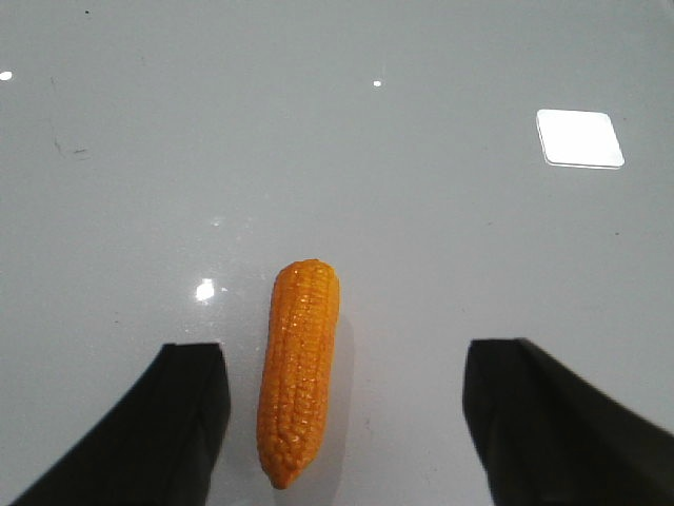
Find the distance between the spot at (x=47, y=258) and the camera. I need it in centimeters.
Approximately 38.6cm
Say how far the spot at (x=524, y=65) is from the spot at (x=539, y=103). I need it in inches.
Approximately 2.4in
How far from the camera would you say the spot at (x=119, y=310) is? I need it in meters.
Approximately 0.362m
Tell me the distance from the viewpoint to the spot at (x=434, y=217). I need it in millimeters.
Approximately 416mm
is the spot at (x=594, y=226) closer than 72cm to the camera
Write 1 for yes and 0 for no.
1
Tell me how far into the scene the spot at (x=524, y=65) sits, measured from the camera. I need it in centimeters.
Approximately 53.7cm
